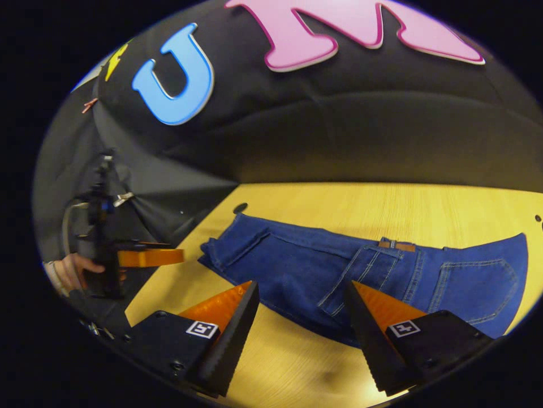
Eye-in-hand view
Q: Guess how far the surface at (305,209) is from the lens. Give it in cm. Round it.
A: 47 centimetres
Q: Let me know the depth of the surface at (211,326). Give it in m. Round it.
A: 0.07 metres
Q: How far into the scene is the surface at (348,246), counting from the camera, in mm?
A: 306 millimetres
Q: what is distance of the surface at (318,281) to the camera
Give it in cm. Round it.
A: 27 centimetres
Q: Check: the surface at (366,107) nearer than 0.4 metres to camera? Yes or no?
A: yes
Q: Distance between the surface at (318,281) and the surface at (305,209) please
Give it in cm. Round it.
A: 23 centimetres
